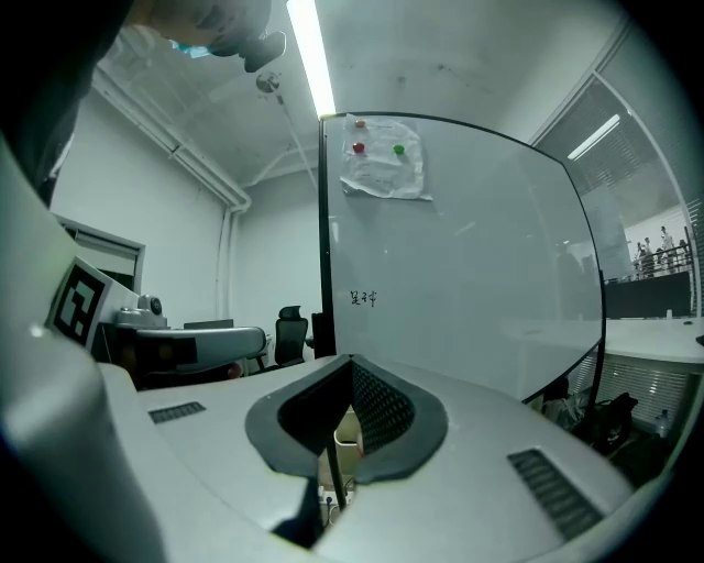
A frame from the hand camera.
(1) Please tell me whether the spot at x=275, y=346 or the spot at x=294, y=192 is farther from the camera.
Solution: My answer is the spot at x=294, y=192.
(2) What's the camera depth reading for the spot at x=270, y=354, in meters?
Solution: Roughly 2.09 metres.
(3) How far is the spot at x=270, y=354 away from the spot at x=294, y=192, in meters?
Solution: I'd say 2.50 metres.
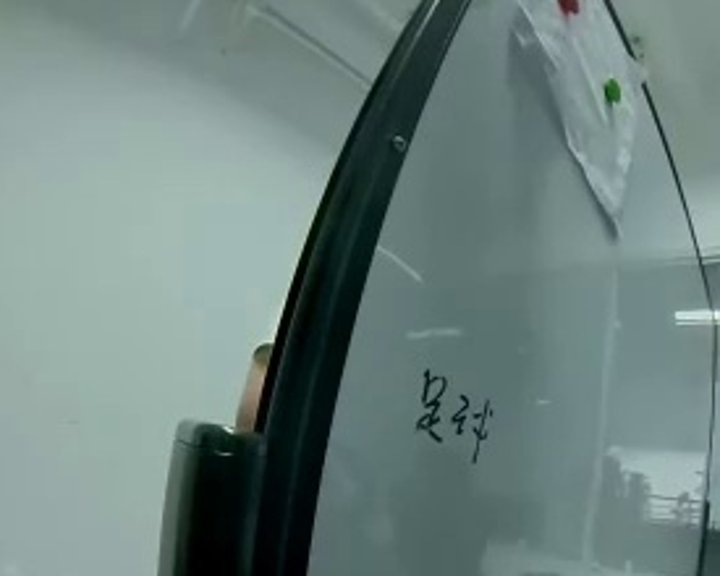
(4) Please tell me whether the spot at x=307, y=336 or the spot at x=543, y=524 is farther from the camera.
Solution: My answer is the spot at x=543, y=524.
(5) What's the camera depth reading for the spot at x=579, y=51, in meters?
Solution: Roughly 0.30 metres.
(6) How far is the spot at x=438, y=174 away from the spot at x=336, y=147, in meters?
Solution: I'd say 2.42 metres.
